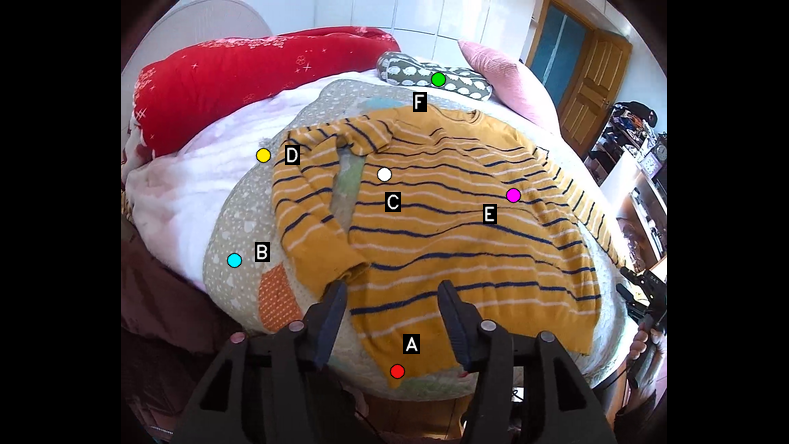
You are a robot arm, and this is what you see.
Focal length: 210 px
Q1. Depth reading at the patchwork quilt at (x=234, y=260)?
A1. 18.4 cm

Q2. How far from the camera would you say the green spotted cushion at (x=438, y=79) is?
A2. 55.7 cm

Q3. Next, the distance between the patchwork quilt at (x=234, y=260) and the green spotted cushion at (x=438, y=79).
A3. 73.3 cm

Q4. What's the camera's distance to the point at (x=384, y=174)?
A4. 28.3 cm

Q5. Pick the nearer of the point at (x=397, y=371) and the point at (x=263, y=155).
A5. the point at (x=397, y=371)

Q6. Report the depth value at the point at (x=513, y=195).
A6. 29.0 cm

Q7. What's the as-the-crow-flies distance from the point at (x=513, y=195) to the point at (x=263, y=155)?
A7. 41.1 cm

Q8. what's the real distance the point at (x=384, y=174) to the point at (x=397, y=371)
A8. 23.8 cm

